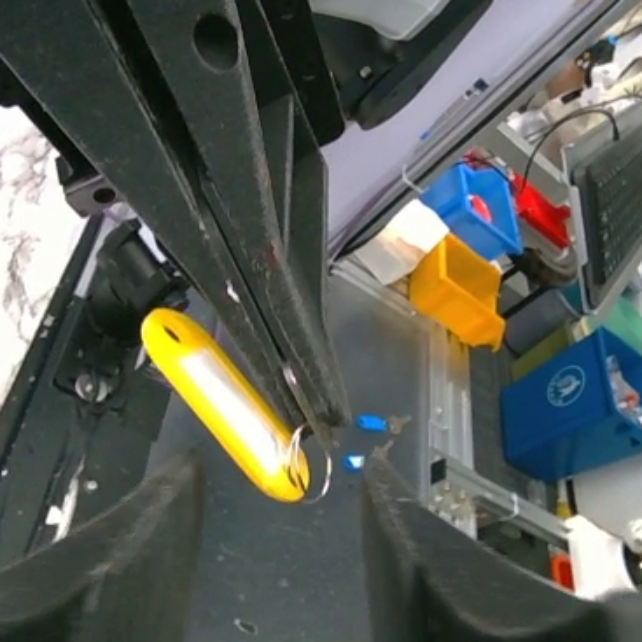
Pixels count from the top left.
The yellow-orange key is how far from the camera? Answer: Somewhere near 141 mm.
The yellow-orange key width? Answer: Just about 13 mm.
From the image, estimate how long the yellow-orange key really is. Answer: Approximately 50 mm.
